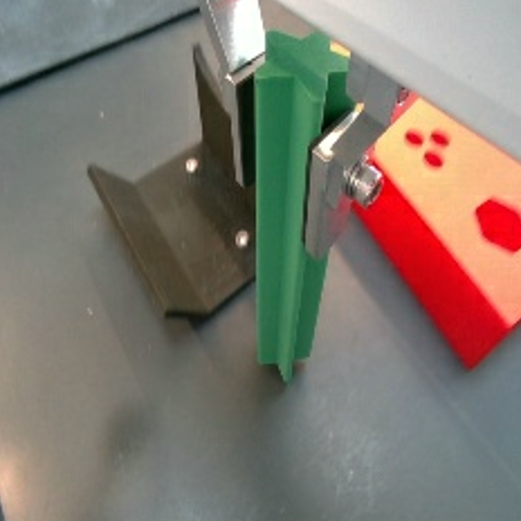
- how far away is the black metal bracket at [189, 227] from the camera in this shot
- Roughly 277 mm
